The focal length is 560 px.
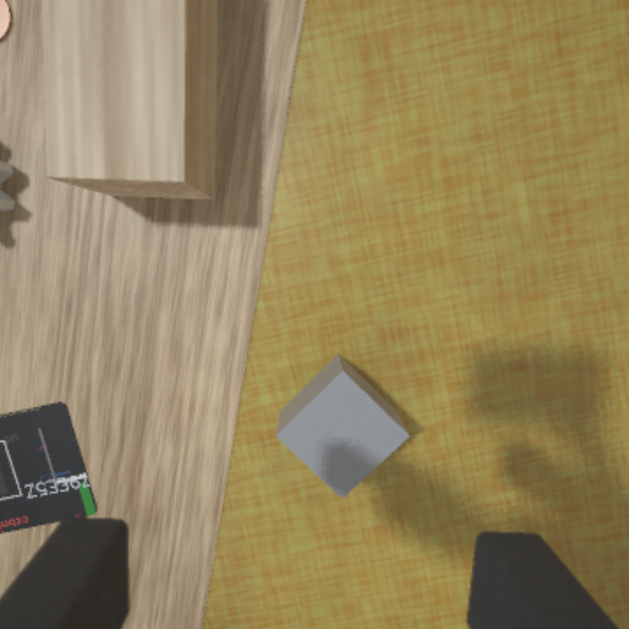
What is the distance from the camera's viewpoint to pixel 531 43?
0.743ft

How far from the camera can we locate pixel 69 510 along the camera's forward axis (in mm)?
244

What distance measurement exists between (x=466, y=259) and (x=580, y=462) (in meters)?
0.10

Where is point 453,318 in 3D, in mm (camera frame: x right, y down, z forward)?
(58, 2, 238)

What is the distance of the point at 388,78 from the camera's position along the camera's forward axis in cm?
22.7

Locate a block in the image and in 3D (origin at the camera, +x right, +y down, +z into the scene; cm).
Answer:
(340,427), at (1.0, 4.2, 20.6)

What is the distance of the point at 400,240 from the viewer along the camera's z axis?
23.4 centimetres

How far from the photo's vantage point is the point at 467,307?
0.24 metres

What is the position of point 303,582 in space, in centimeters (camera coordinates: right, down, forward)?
(-0.5, 12.3, 25.0)

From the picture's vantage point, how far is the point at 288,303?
236 millimetres

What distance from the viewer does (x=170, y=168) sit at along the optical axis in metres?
0.17

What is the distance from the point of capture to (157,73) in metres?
0.17
